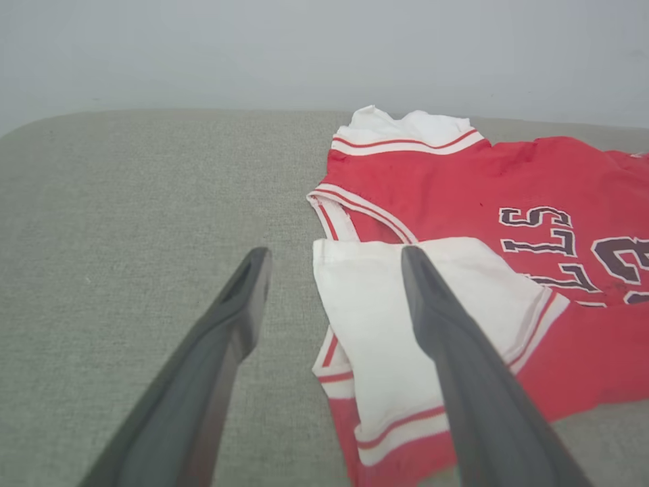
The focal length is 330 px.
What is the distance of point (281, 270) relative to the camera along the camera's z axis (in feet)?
0.770

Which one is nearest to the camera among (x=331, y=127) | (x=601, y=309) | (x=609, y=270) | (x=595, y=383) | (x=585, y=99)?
(x=595, y=383)

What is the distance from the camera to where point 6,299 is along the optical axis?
0.221 metres

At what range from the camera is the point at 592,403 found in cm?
18.1

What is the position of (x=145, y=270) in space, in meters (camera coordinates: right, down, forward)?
(-0.122, 0.018, 0.234)

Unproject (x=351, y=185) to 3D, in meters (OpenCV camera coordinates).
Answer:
(0.023, -0.051, 0.284)

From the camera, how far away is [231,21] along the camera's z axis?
472mm

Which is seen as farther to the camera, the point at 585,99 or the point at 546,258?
the point at 585,99

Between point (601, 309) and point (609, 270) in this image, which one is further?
point (609, 270)

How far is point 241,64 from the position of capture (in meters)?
0.516

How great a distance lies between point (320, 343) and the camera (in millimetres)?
202

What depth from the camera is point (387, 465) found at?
0.159m

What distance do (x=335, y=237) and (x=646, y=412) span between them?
0.226 m

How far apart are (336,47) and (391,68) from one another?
9.6 cm

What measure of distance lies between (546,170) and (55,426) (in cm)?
42.0

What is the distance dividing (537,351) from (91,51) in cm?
67.0

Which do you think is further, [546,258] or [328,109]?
[328,109]

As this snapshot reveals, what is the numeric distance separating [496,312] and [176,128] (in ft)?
1.177

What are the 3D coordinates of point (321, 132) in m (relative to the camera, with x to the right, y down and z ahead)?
(-0.003, -0.124, 0.366)

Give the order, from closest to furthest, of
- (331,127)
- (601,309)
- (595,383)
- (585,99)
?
(595,383) < (601,309) < (331,127) < (585,99)

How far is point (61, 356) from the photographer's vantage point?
197 millimetres

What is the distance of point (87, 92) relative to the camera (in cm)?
54.4

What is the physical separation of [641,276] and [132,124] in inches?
19.99
